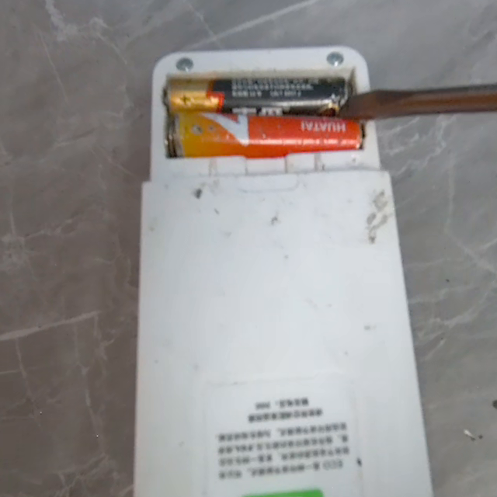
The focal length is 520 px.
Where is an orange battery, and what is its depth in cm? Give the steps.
Pixel: (202, 133)
Edges: (170, 135), (362, 135)
Size in pixels = 362 - 170 = 192 px
Real size ≈ 4.3 cm
Distance = focal length · real size / size in pixels = 520 · 4.3 / 192 = 11.6 cm
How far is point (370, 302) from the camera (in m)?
0.102
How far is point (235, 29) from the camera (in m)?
0.148
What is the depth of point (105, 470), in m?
0.162
